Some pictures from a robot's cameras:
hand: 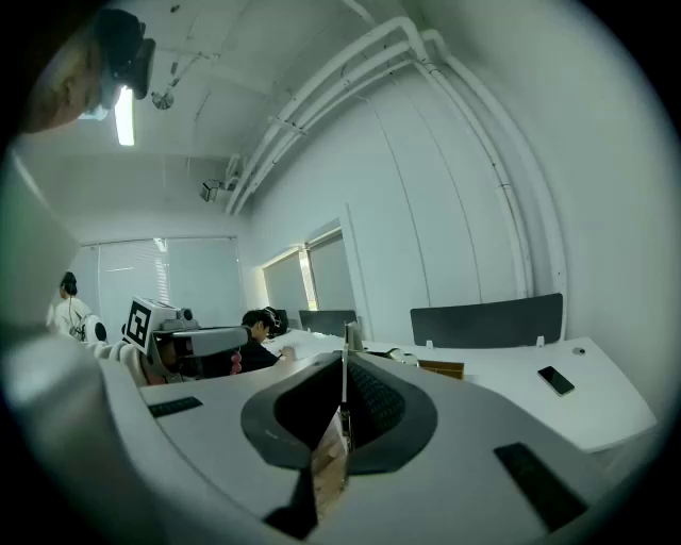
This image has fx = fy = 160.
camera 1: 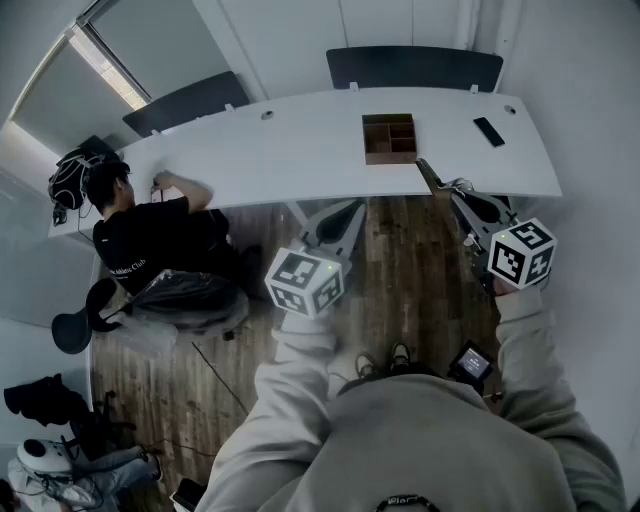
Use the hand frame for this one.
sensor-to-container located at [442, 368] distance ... 0.498 m
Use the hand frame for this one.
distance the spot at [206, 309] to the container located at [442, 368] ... 3.040 m
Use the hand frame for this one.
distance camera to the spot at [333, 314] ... 1.349 m
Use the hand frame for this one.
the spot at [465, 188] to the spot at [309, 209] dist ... 1.365 m
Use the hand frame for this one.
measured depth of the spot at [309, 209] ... 1.581 m
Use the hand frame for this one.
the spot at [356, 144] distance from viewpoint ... 1.130 m
